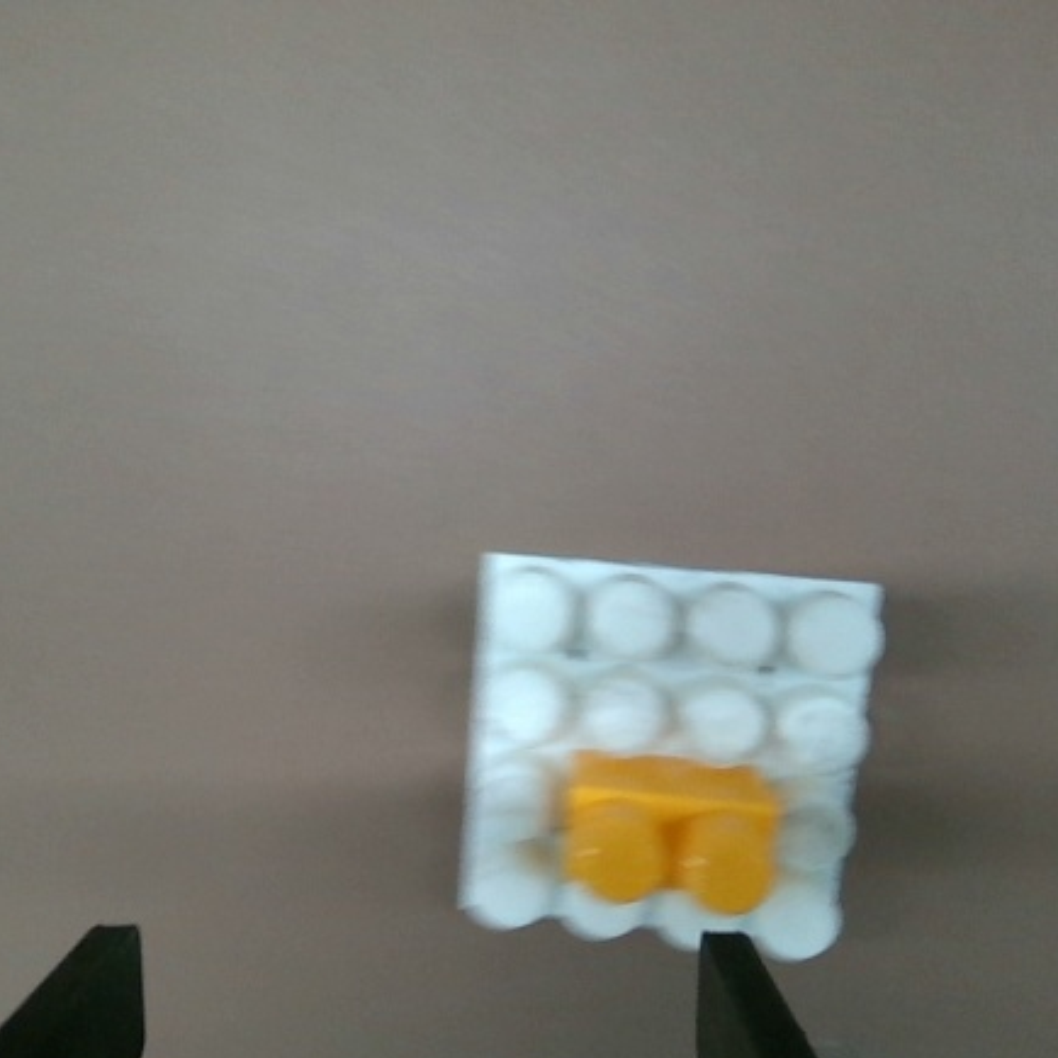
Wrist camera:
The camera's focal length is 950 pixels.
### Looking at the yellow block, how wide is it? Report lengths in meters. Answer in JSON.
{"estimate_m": 0.042}

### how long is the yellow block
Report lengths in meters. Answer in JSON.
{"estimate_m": 0.061}

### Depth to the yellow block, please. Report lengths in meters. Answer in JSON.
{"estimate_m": 0.279}

